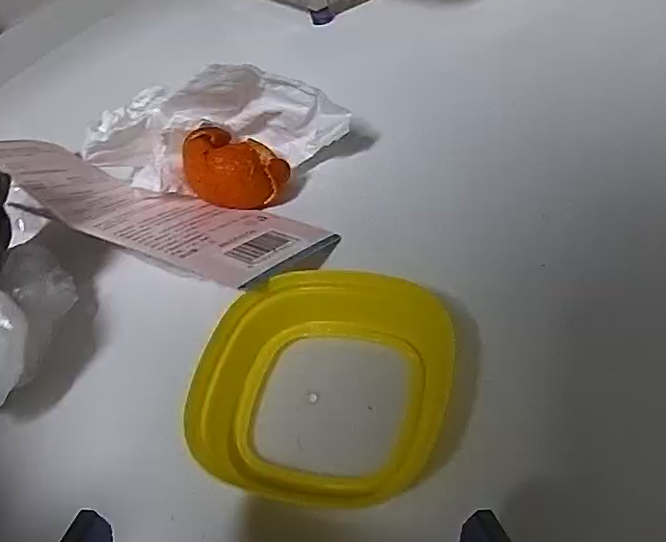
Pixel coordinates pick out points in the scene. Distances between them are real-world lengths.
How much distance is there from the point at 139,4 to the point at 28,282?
0.360 meters

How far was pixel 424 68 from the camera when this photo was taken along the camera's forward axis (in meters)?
0.283

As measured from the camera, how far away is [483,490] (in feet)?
0.472

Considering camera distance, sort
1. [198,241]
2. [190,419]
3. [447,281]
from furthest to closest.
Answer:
1. [198,241]
2. [447,281]
3. [190,419]

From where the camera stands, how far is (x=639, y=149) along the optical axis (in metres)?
0.218

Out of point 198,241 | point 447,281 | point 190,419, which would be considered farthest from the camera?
point 198,241

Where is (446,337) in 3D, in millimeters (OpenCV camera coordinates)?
(31, 18, 161)

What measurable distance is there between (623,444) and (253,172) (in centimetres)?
15.7

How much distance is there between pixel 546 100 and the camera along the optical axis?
24.8 cm

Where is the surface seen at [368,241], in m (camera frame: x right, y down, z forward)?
(0.013, -0.011, 0.211)

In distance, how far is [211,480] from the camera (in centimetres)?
16.1

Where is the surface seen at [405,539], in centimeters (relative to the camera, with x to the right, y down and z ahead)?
(1.9, 6.7, 13.9)

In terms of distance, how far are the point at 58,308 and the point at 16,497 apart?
7.2 cm

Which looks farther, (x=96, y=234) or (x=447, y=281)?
(x=96, y=234)

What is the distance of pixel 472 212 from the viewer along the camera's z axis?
8.26 inches

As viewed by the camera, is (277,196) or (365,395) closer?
(365,395)

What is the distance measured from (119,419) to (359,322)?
0.085m

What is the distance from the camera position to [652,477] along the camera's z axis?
13.5 centimetres

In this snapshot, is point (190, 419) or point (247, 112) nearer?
point (190, 419)

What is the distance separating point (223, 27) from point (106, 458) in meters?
0.302

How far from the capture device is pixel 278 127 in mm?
232

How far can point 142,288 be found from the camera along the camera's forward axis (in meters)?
0.221

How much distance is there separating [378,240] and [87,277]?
12.1 cm
